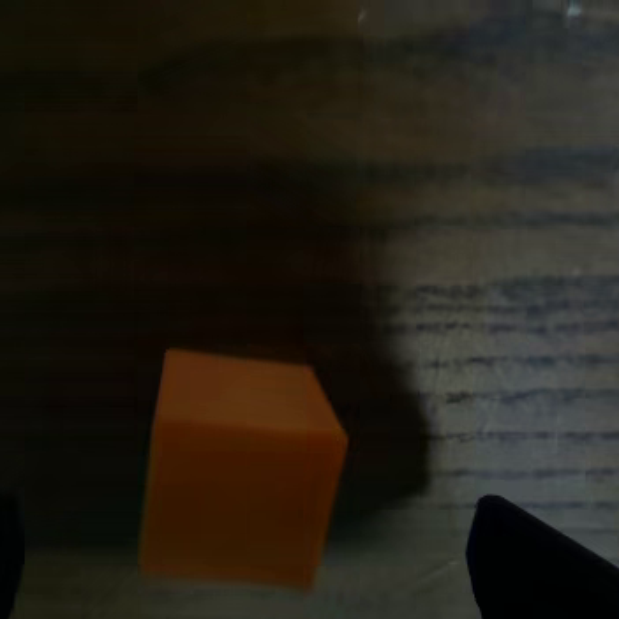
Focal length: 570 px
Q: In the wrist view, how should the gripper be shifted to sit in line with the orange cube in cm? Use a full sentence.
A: Getting the TCP in line with the orange cube takes 0.2 cm right and 2.8 cm up.
